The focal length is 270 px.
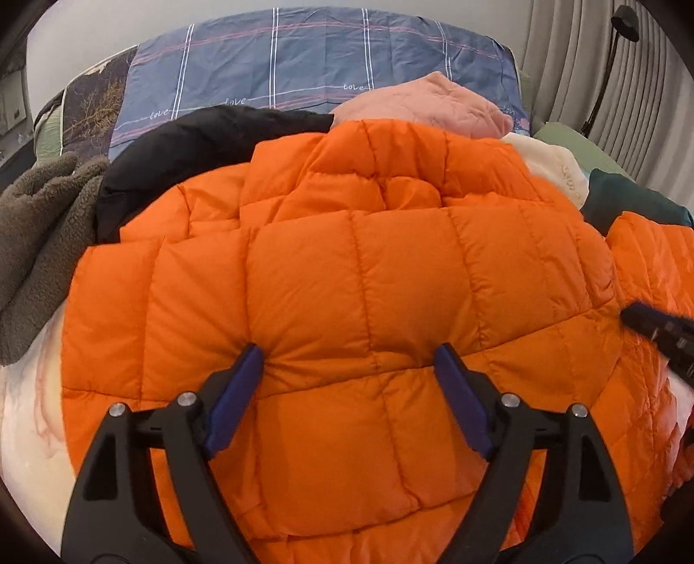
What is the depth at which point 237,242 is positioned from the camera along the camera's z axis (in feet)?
0.43

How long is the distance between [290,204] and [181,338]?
9.6cm

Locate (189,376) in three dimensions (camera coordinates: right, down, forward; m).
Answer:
(-0.070, 0.043, 0.097)

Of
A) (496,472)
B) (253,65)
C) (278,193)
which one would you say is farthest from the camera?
(253,65)

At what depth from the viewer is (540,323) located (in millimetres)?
112

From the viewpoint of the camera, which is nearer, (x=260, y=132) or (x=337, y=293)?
(x=337, y=293)

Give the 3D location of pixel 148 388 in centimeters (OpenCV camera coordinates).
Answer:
(-9.3, 5.1, 9.1)

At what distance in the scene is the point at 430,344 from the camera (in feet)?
0.36

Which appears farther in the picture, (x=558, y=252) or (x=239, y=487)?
(x=558, y=252)

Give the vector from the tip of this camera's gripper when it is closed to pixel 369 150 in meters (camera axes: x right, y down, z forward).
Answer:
(0.015, -0.120, 0.035)

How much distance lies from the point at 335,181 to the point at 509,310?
0.408 ft

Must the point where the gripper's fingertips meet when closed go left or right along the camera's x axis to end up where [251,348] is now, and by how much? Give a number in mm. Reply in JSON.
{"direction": "left", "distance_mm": 40}

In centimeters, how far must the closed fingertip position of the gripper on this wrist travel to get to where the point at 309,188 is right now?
9.5

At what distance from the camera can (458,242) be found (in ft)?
0.42

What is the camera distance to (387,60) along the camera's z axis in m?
0.67

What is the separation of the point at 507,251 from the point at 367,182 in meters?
0.10

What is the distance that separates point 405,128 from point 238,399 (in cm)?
19.6

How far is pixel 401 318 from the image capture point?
110 mm

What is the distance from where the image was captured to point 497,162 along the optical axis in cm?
17.3

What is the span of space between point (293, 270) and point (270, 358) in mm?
41

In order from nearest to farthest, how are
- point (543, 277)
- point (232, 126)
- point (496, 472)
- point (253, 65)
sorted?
point (496, 472) < point (543, 277) < point (232, 126) < point (253, 65)

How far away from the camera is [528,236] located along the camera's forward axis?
0.13m

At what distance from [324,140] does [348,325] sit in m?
0.13

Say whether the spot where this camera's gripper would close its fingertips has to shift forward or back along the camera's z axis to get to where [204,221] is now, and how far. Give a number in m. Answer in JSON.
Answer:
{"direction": "forward", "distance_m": 0.022}

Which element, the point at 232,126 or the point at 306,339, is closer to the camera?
the point at 306,339

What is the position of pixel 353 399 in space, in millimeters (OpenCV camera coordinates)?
(2, 48, 98)

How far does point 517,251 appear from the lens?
4.96 inches
